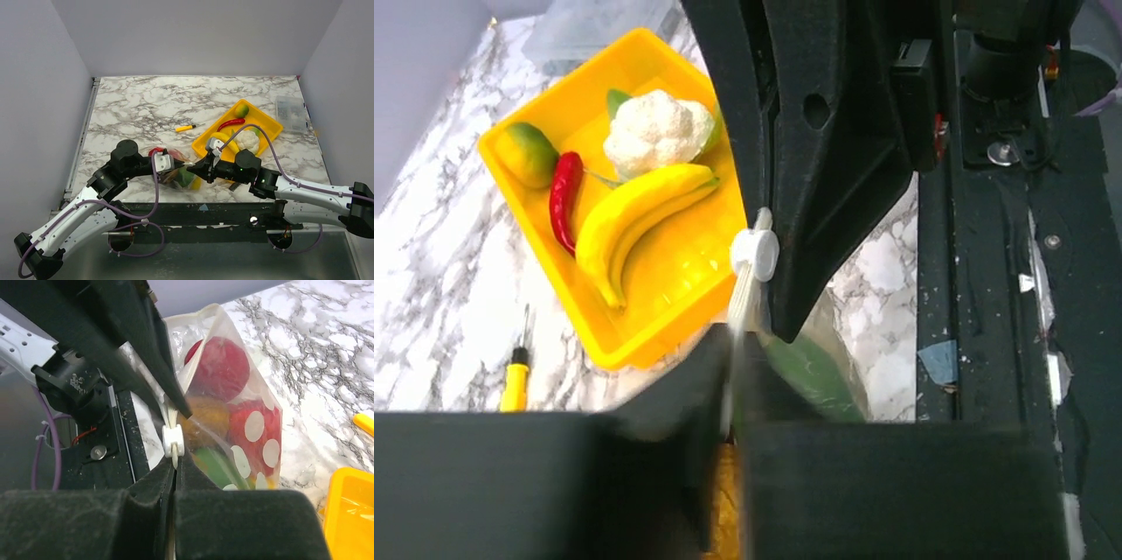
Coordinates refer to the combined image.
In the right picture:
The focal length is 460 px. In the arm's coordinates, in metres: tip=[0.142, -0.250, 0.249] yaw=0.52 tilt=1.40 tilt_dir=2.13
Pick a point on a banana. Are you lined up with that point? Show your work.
Banana: pixel (637, 216)
Spot straight below the gripper: (823, 459)
Error right in the picture ≈ -0.149 m
Error up in the picture ≈ 0.215 m
Picture right, in the arm's axes = (cos(yaw), sin(yaw)) = (cos(0.52), sin(0.52)) = (0.868, 0.497)
Picture up, in the arm's axes = (-sin(yaw), cos(yaw)) = (-0.497, 0.868)
Move = error right × picture right + error up × picture up = -0.149 × (0.868, 0.497) + 0.215 × (-0.497, 0.868) = (-0.236, 0.113) m
Target = tip + move = (0.142, -0.250) + (-0.236, 0.113) = (-0.094, -0.137) m
Length of the move = √((-0.236)² + 0.113²) = 0.262 m
Lined up (within 0.02 m)? 0.262 ≥ 0.02, so no
